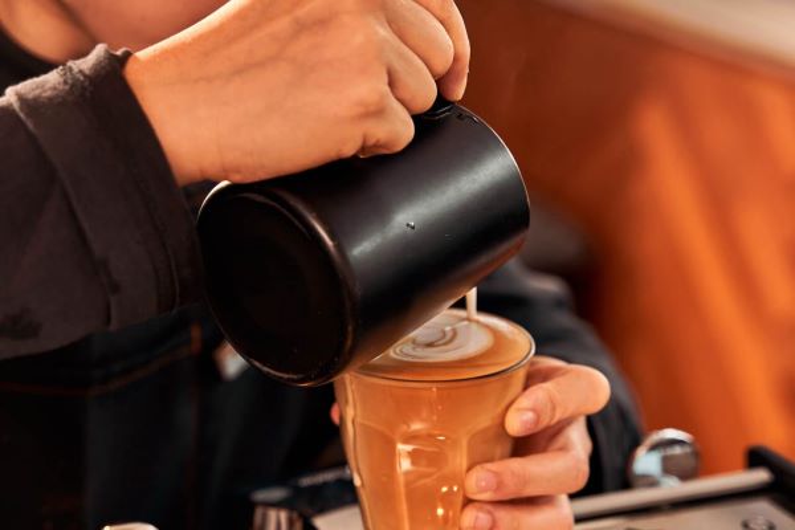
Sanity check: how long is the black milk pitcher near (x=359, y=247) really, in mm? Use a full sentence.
Judging from the image, the black milk pitcher near (x=359, y=247) is about 132mm long.
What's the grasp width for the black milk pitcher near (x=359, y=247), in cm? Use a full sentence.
The black milk pitcher near (x=359, y=247) is roughly 7.4cm across.
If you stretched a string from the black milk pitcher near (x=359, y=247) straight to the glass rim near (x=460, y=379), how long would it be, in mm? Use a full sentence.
The distance separating the black milk pitcher near (x=359, y=247) and the glass rim near (x=460, y=379) is roughly 100mm.
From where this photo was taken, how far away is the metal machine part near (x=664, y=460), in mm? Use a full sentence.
The estimated depth of the metal machine part near (x=664, y=460) from the camera is 838mm.
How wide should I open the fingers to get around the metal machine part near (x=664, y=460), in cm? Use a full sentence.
The estimated width of the metal machine part near (x=664, y=460) is 3.8cm.
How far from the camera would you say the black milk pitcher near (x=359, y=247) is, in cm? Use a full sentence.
Measured from the camera, the black milk pitcher near (x=359, y=247) is 61.5cm away.
